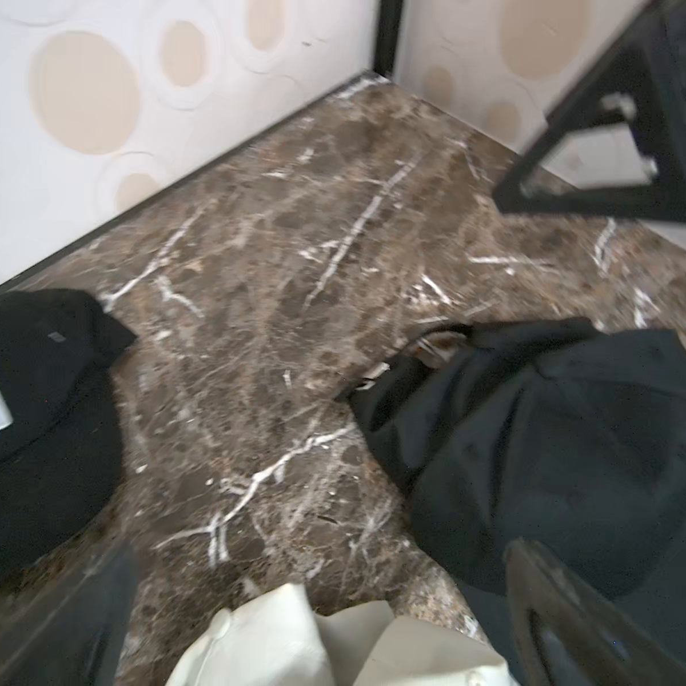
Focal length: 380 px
Turn this picture through a full turn: is the black cap near (x=552, y=441) then on the left or right of it?
Right

If this image is rotated 90 degrees counterclockwise, would the black cap near (x=552, y=441) end up above or below the gripper?
Above

